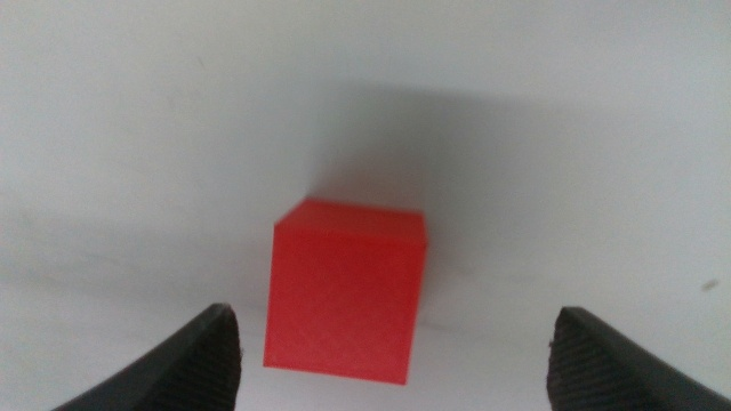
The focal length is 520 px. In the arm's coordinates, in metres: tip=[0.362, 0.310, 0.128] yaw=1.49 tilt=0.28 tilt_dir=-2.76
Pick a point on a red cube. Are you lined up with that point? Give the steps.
Red cube: pixel (345, 285)
Going straight down, the gripper lands at: (404, 291)
Offset right in the image ~ -0.019 m
Offset up in the image ~ 0.001 m
Image right, in the arm's axes = (cos(yaw), sin(yaw)) = (cos(1.49), sin(1.49)) = (0.081, 0.997)
Image up, in the arm's axes = (-sin(yaw), cos(yaw)) = (-0.997, 0.081)
Move = offset right * image right + offset up * image up = -0.019 * (0.081, 0.997) + 0.001 * (-0.997, 0.081) = (-0.003, -0.019) m
Goal = tip + move = (0.362, 0.310) + (-0.003, -0.019) = (0.359, 0.291) m
Distance to move = sqrt((-0.003)**2 + (-0.019)**2) = 0.019 m
Lined up (within 0.02 m)? 0.019 < 0.02, so yes
